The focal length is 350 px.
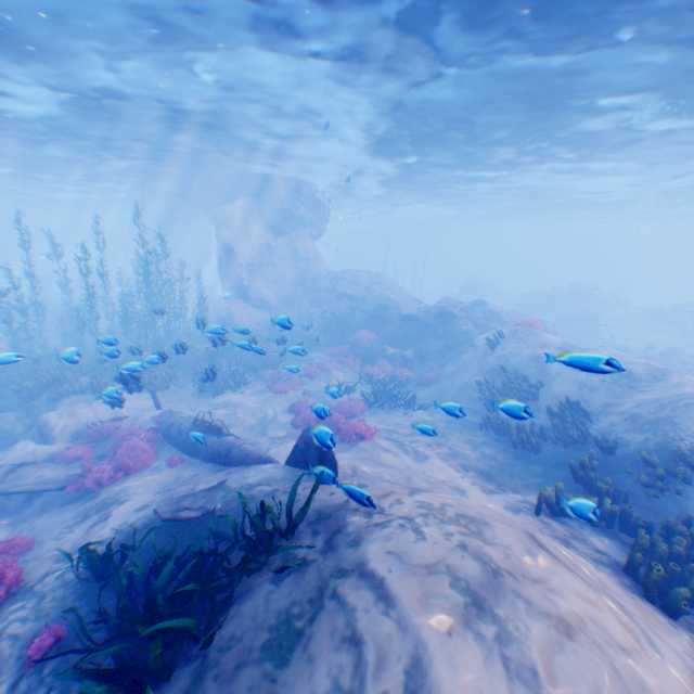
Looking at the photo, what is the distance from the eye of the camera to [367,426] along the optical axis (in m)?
10.8

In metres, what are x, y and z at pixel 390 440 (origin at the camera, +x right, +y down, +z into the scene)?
(1.33, 2.84, 10.52)

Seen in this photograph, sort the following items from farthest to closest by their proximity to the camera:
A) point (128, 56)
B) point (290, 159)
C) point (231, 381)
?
point (290, 159)
point (231, 381)
point (128, 56)

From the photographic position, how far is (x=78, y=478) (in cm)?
936

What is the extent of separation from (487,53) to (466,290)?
98.7ft

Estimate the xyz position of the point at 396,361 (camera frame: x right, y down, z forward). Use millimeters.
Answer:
(2808, 833, 19750)

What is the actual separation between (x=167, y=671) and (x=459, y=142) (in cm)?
2291

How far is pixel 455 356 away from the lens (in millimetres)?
18500

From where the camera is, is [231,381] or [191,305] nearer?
[231,381]

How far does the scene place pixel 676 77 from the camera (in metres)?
12.2

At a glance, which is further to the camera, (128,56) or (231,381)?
(231,381)

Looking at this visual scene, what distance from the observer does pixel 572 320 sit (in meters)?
31.1

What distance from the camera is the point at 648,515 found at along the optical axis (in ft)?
23.3

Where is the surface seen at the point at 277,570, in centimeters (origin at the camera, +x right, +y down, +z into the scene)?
(-79, 254, 394)

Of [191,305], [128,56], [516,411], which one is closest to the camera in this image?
[516,411]

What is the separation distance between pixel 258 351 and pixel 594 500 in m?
8.11

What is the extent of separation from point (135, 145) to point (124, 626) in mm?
24979

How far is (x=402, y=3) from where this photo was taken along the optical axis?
8.97m

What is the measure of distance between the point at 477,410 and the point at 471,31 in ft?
41.5

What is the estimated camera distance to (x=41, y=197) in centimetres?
4034

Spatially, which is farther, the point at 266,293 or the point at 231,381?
the point at 266,293

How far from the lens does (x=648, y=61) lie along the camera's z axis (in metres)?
11.3

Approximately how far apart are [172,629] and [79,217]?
250 ft
